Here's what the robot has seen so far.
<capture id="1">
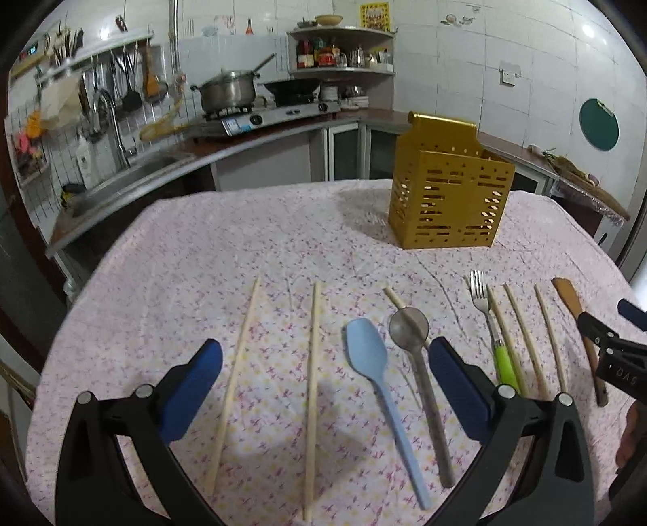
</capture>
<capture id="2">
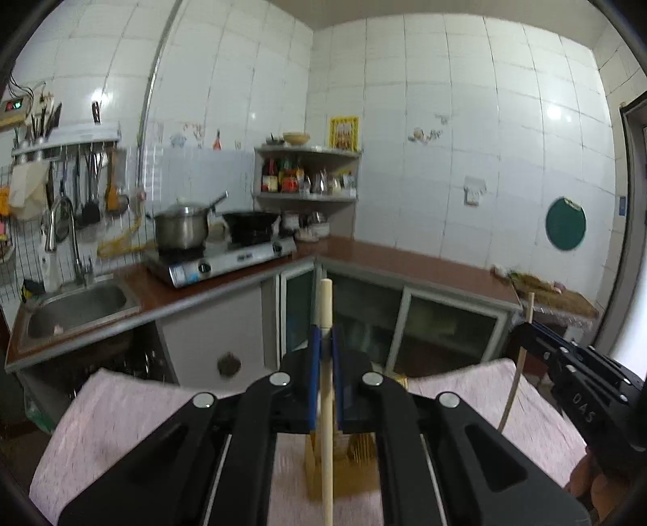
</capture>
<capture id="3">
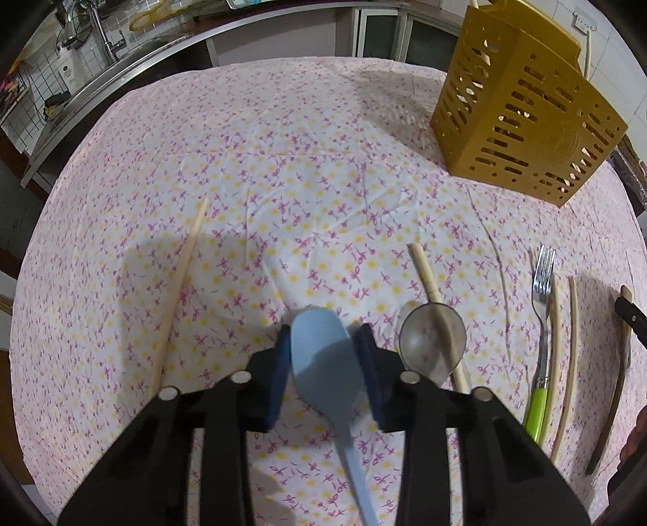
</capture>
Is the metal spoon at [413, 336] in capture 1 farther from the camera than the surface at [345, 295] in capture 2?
No

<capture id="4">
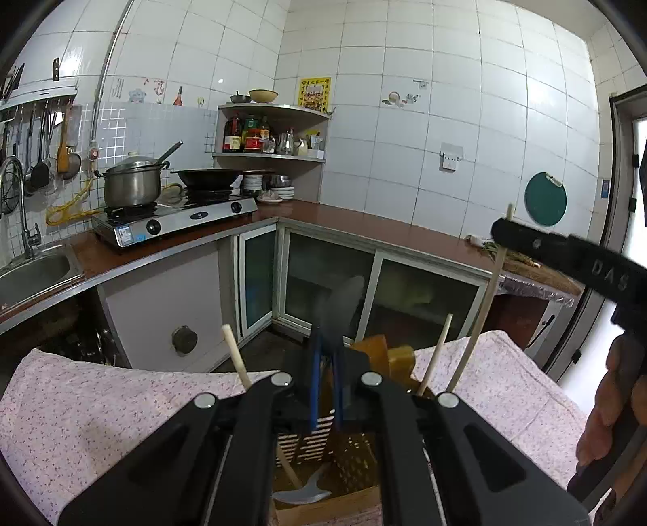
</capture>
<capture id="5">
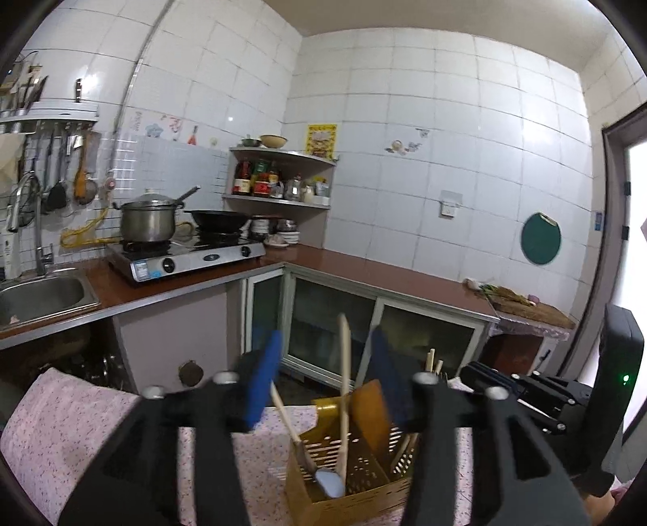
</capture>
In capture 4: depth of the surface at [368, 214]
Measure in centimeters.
155.9 cm

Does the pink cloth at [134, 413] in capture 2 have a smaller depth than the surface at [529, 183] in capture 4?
Yes

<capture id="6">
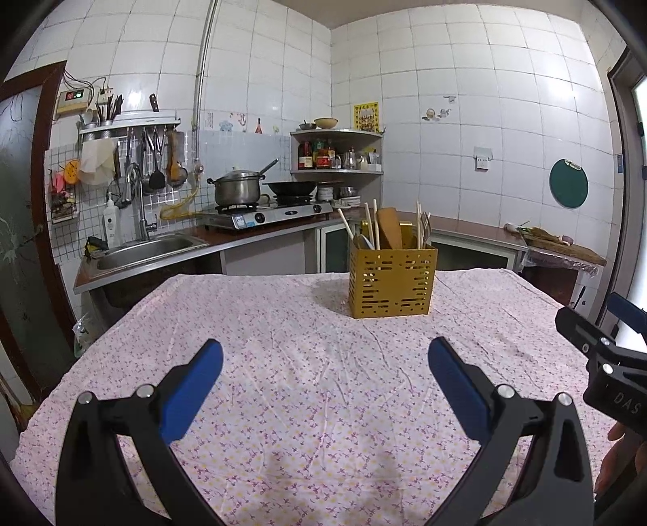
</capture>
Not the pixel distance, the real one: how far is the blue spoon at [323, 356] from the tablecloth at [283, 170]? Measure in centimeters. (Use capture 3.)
12.1 cm

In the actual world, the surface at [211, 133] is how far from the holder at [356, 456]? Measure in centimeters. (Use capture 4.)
166.6 cm

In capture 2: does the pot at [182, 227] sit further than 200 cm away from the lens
No

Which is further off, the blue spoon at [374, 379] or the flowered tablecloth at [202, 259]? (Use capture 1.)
The flowered tablecloth

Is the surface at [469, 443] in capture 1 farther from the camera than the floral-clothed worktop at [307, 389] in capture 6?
No

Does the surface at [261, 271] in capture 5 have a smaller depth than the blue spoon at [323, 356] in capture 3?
No

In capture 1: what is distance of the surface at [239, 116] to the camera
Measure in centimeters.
79.5 cm

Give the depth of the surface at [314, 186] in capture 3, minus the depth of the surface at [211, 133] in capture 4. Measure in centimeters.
-113.4 cm

